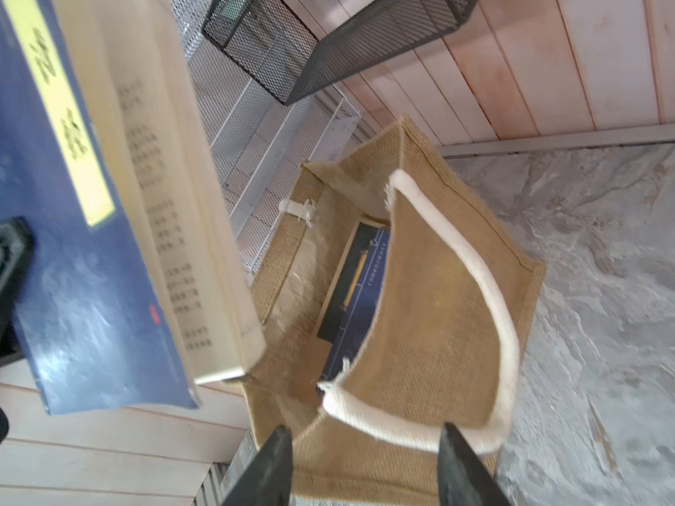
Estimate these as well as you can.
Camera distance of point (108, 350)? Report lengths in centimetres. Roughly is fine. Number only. 15
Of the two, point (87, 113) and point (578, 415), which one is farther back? point (578, 415)
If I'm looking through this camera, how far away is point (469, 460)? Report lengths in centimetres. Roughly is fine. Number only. 7
